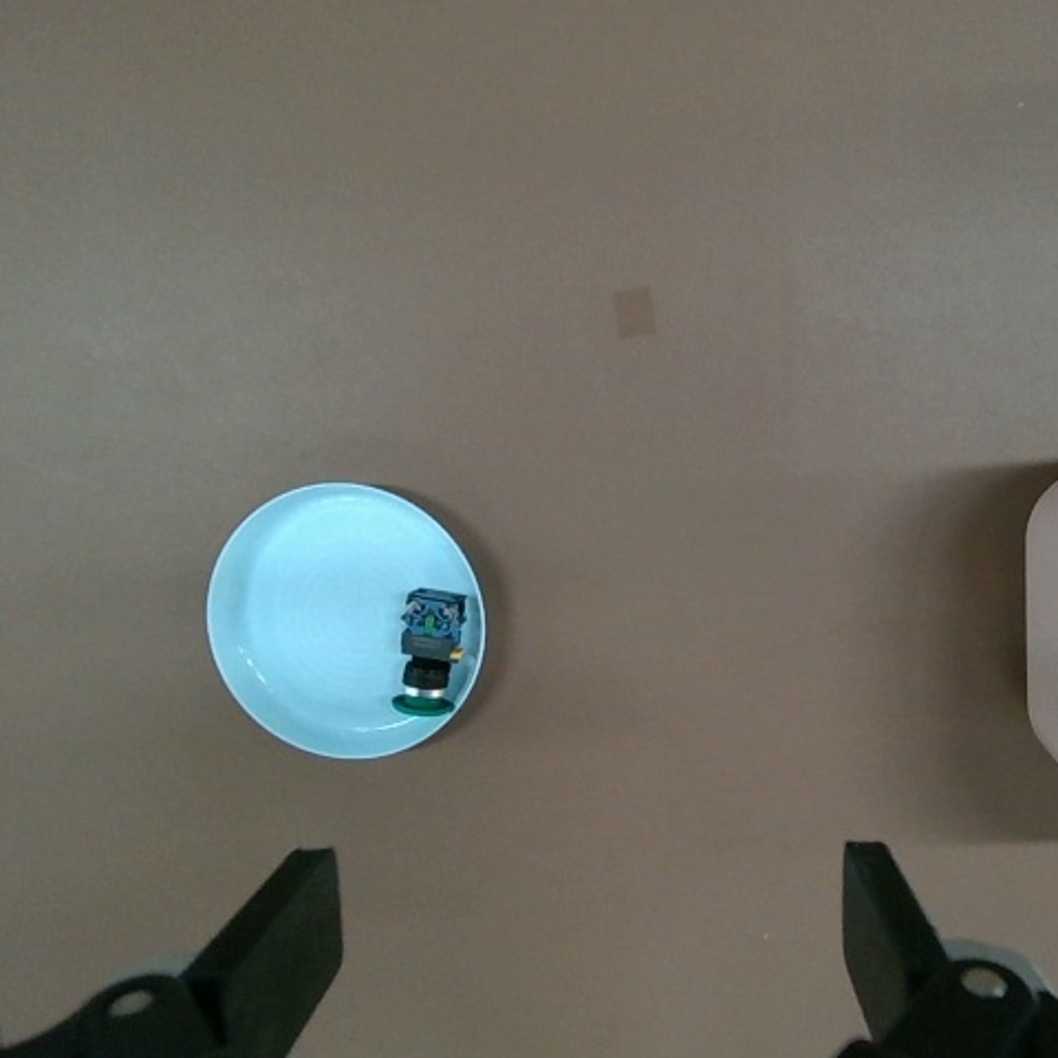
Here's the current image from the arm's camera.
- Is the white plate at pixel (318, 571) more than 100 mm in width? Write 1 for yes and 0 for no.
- 1
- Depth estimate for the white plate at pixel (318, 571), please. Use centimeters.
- roughly 56.8 cm
